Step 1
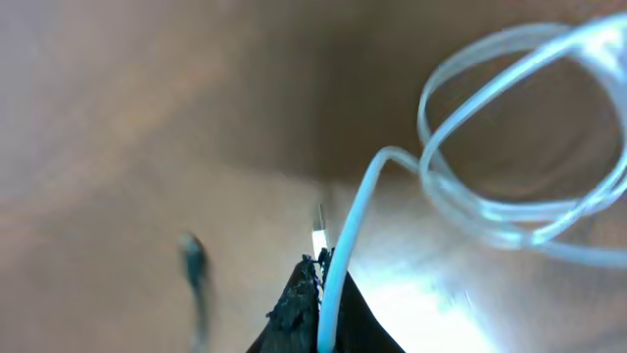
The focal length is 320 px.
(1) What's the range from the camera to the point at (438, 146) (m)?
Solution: 0.177 m
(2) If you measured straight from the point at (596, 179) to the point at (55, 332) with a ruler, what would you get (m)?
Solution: 0.365 m
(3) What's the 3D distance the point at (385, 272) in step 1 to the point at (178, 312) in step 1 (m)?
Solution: 0.140 m
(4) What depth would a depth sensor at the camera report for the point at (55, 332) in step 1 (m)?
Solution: 0.237 m
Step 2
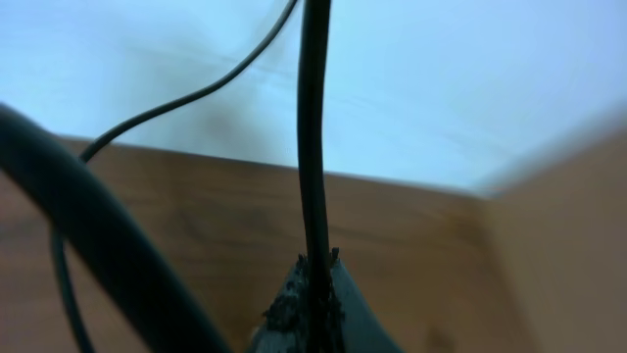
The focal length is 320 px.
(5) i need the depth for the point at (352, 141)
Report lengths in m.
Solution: 0.408 m
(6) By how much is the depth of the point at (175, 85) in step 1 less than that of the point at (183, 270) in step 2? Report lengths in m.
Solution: 0.104 m
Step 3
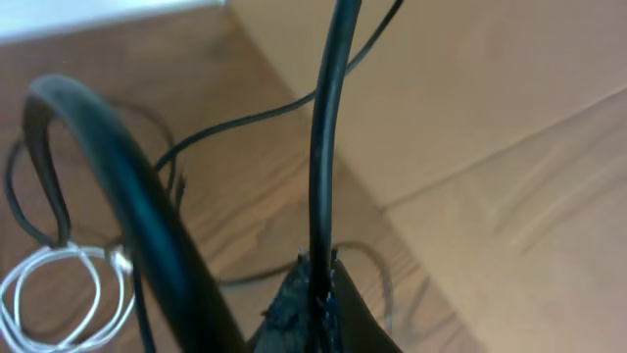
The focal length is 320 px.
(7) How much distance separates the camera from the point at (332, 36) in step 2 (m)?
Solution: 0.268 m
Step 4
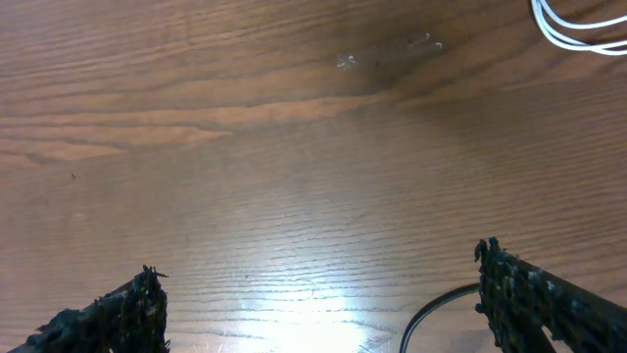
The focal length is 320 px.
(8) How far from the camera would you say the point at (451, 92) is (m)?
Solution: 0.247 m
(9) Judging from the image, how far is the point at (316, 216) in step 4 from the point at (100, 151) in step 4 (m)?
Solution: 0.209 m
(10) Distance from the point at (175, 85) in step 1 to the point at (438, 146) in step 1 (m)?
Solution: 0.175 m
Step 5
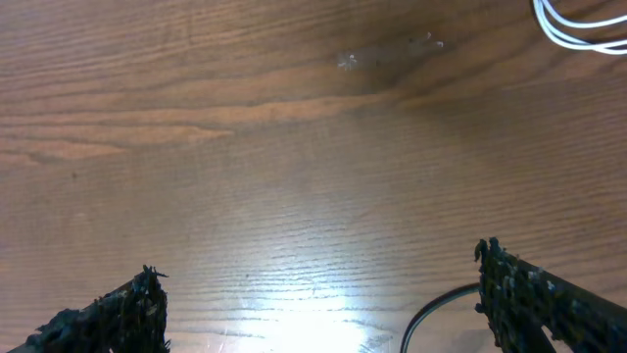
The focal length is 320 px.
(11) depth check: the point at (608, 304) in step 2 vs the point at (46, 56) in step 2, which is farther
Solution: the point at (608, 304) in step 2
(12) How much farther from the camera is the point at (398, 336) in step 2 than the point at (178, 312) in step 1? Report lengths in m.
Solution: 0.185 m
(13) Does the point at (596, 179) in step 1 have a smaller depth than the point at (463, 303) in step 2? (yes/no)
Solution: yes
